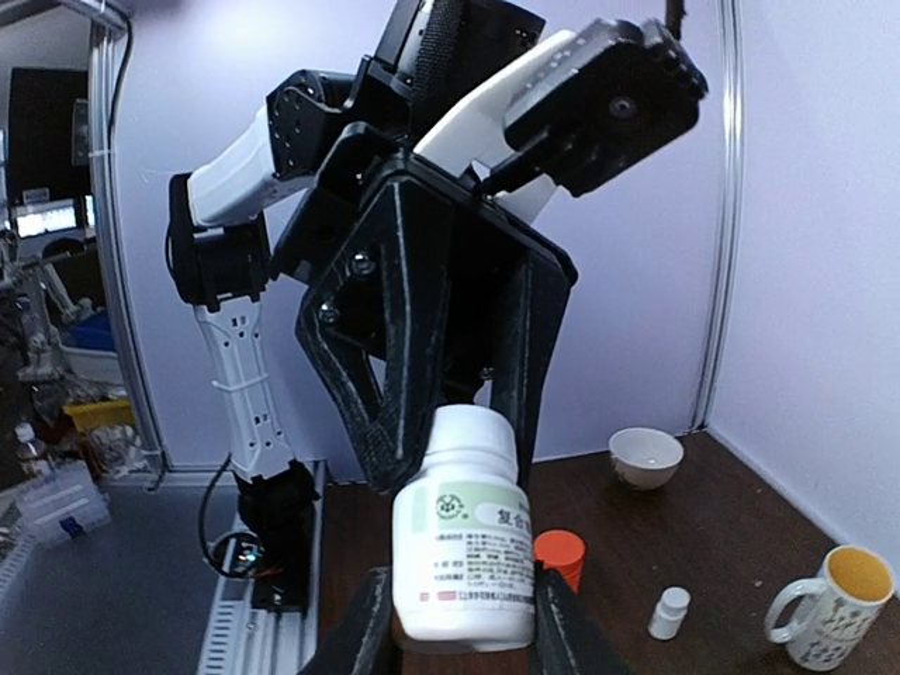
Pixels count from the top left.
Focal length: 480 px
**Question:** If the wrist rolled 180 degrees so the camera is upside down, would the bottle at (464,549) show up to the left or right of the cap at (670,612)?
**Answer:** right

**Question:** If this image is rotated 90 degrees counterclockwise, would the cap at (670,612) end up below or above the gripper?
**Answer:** above

